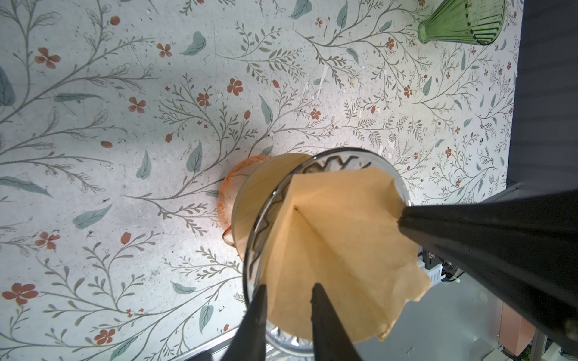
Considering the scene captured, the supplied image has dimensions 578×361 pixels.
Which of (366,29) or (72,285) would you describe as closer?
(72,285)

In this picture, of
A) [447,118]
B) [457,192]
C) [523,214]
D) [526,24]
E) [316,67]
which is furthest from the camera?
[526,24]

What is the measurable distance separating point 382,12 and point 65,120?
383 mm

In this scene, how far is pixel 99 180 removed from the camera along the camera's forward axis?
0.605 ft

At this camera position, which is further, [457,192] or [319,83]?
[457,192]

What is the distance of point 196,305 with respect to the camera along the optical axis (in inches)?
9.36

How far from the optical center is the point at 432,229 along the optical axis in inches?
3.70

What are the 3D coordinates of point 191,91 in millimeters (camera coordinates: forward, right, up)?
(204, -99, 84)

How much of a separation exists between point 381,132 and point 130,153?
1.066ft

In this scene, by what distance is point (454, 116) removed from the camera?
1.291 ft

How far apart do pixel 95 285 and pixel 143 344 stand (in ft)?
0.264

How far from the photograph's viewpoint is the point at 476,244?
0.079 m

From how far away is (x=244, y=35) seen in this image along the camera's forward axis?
218mm

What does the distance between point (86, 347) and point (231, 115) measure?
0.259m

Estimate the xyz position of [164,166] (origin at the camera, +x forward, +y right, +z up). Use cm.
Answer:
(20.4, -12.6, 1.3)

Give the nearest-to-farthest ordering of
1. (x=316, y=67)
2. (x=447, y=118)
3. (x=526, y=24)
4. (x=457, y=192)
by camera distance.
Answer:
(x=316, y=67), (x=447, y=118), (x=457, y=192), (x=526, y=24)

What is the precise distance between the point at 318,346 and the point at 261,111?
21.5cm

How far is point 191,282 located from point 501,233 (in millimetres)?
262

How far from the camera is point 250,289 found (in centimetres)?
9.1

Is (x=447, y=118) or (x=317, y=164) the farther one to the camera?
(x=447, y=118)

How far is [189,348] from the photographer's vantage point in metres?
0.242

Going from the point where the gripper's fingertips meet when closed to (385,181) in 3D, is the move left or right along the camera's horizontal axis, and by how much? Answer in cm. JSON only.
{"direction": "right", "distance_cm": 5.6}

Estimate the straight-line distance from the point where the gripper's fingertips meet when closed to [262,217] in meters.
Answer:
0.037

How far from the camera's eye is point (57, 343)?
0.189 metres

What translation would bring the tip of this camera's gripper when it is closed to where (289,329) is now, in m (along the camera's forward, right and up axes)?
(0.015, 0.001, -0.024)

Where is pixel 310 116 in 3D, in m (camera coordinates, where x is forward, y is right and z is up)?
(0.265, 0.028, 0.078)

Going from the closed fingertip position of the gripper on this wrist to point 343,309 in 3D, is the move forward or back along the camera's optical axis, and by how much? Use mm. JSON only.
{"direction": "forward", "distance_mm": 31}
